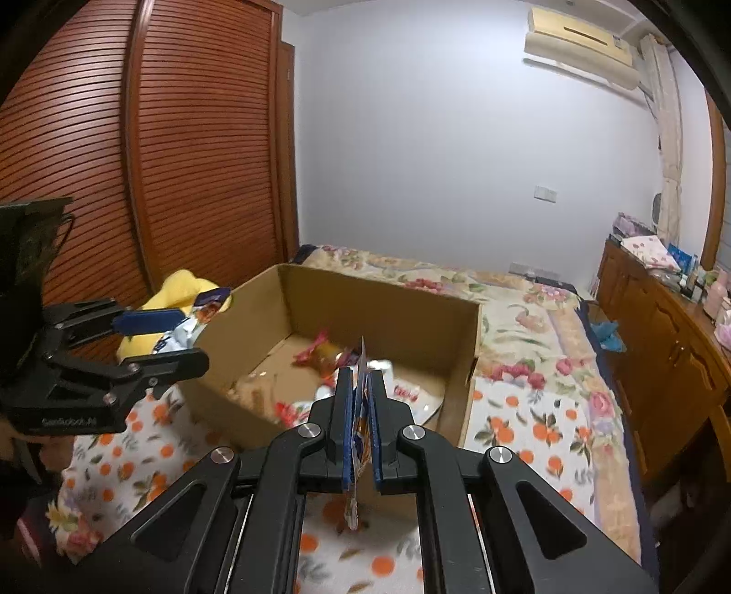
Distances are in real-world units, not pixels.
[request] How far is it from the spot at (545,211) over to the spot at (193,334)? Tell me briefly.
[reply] They're about 7.1ft apart.
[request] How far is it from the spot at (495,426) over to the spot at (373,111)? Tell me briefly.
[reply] They're about 6.9ft apart.
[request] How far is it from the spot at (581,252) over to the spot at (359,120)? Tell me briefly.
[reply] They're about 6.4ft apart.
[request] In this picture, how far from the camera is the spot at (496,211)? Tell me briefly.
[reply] Looks like 5.8ft.
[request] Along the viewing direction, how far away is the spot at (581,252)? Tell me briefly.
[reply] It's about 5.3ft away.
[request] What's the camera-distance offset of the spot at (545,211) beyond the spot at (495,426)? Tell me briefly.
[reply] About 4.3ft.
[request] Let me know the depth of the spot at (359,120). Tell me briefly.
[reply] About 5.9ft.
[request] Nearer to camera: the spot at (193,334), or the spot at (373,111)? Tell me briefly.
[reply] The spot at (193,334) is closer to the camera.
